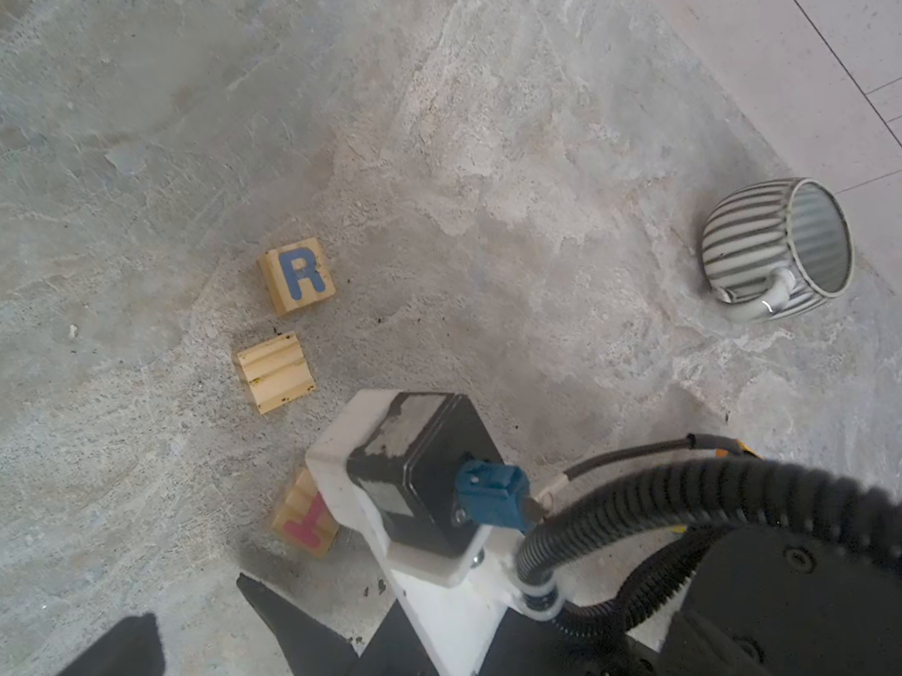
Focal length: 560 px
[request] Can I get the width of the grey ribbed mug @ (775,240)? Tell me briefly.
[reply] Looks like 4.6 inches.
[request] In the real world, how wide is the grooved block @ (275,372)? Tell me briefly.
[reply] Around 1.2 inches, I'd say.
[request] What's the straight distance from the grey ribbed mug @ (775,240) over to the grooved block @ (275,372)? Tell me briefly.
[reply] It's about 14.3 inches.
